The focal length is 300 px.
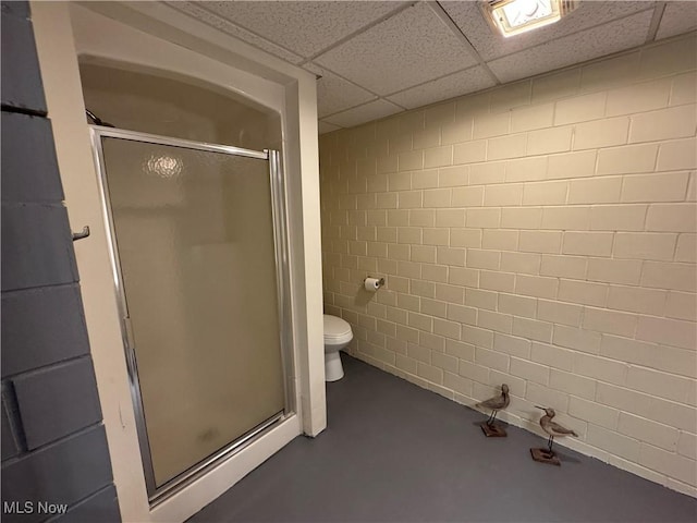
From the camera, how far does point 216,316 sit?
1427mm

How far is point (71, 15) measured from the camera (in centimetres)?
94

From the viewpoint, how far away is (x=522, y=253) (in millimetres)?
1736

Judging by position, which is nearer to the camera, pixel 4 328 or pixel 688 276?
pixel 4 328

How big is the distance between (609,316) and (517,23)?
142cm

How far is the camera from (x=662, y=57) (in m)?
1.29

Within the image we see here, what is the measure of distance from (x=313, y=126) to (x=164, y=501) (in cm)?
184

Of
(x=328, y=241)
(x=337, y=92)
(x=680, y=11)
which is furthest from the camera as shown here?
(x=328, y=241)

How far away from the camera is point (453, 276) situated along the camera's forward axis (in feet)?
6.68

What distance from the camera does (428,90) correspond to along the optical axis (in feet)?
5.78

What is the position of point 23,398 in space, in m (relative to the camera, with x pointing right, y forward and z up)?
(-0.55, 0.50, -0.23)

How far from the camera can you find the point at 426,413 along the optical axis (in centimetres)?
201

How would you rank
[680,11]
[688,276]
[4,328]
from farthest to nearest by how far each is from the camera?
[688,276] → [680,11] → [4,328]

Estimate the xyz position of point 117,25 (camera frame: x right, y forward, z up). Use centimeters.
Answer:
(-81, 104, 82)

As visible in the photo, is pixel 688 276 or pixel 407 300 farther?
pixel 407 300

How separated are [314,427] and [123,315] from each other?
1.23 metres

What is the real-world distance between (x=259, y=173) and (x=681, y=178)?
6.30 feet

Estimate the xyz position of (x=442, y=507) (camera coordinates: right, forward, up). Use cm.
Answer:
(43, 137, -113)

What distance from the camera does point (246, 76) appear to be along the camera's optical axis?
1.41 meters

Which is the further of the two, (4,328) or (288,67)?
(288,67)

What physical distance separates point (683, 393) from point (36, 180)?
92.9 inches

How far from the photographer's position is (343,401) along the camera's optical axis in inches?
84.5

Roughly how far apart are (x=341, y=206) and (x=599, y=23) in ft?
6.14
